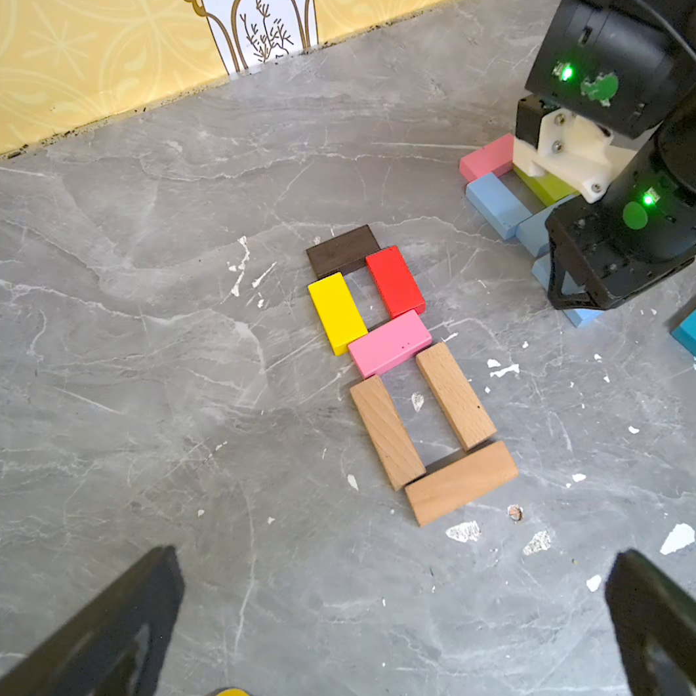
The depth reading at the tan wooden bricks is 319 millimetres.
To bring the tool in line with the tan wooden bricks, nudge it right.
